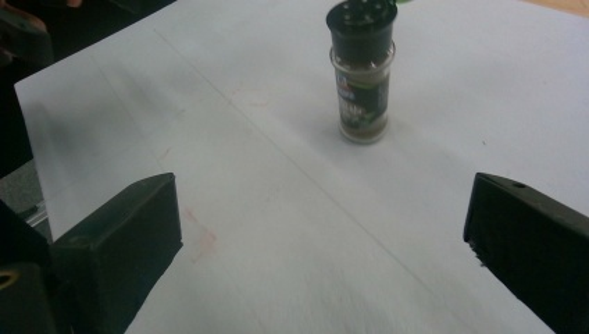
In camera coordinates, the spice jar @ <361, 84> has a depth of 7.9 in.
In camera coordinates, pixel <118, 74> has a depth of 15.2 in.
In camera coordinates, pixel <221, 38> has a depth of 15.3 in.
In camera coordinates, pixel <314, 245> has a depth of 8.3 in.
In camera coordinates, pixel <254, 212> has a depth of 9.3 in.
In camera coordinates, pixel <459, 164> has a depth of 8.9 in.
